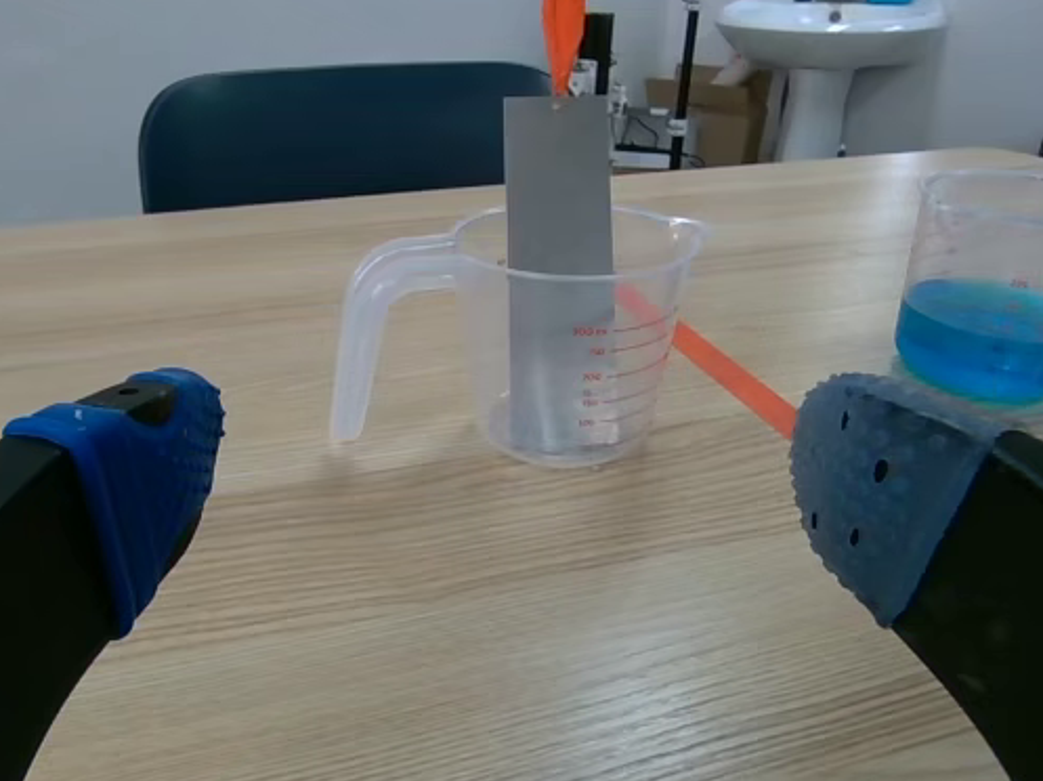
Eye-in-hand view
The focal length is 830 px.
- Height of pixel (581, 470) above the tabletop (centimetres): 0
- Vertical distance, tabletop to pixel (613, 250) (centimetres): 7
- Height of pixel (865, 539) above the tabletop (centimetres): 12
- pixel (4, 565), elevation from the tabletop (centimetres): 13
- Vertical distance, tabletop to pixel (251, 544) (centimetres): 0
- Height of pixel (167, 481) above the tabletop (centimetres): 12
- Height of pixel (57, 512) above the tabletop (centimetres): 13
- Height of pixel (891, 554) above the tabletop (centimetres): 12
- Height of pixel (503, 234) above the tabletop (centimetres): 8
